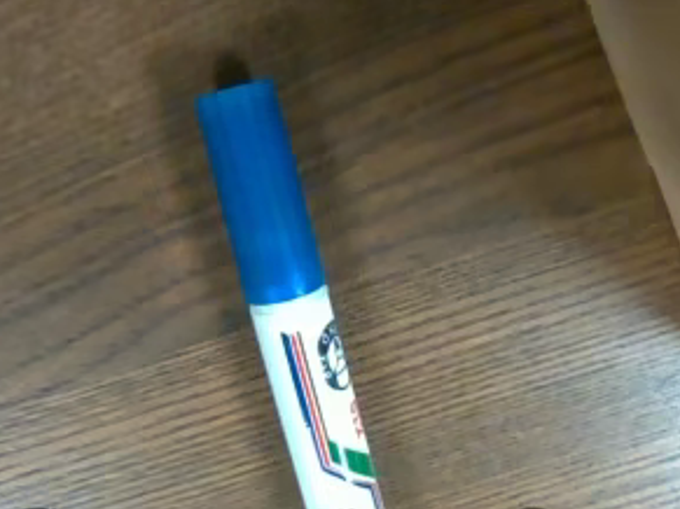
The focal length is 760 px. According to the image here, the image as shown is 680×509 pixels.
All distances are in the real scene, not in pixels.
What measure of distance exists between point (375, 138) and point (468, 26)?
1.03 inches

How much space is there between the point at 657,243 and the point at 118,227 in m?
0.105

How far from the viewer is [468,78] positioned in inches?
5.63

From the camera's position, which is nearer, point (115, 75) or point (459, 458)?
point (115, 75)

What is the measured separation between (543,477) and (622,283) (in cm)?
4.4

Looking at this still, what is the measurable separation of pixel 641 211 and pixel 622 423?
45mm

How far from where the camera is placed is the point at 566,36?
0.468 feet

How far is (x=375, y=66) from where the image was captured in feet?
0.463

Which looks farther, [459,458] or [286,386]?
[459,458]

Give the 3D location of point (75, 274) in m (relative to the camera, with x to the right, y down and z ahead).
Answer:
(-0.052, 0.004, 0.145)

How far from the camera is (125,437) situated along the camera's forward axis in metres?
0.153

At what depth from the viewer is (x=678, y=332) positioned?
0.157 metres

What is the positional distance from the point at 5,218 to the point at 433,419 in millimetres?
94

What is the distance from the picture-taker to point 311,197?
145mm

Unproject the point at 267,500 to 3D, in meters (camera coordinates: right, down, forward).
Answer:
(-0.015, 0.052, 0.159)

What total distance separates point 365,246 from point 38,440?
78 millimetres

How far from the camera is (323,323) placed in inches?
5.42

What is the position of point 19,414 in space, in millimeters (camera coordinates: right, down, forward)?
(-66, 33, 150)

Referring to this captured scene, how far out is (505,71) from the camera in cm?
14.3

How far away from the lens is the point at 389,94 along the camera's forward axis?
14.2 centimetres
